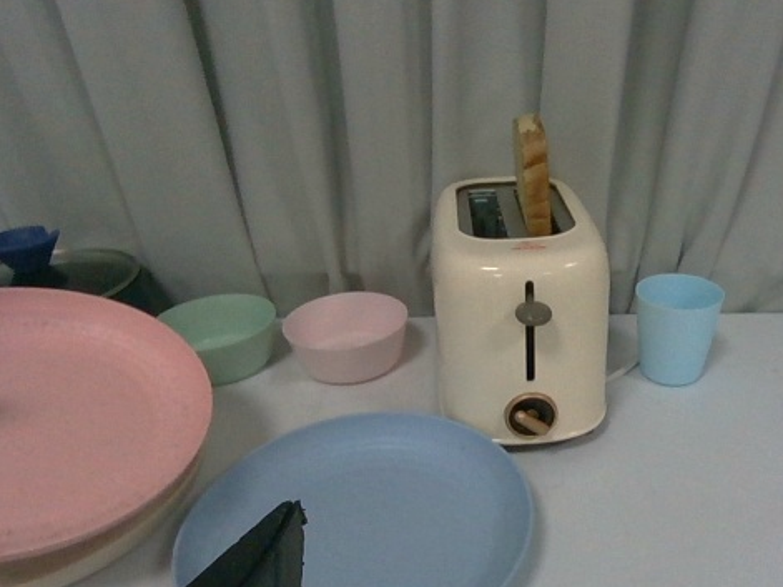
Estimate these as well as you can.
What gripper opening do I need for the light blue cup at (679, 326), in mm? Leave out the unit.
68

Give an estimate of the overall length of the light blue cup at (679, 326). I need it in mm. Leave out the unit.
104

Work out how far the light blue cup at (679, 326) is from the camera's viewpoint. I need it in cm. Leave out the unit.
56.6

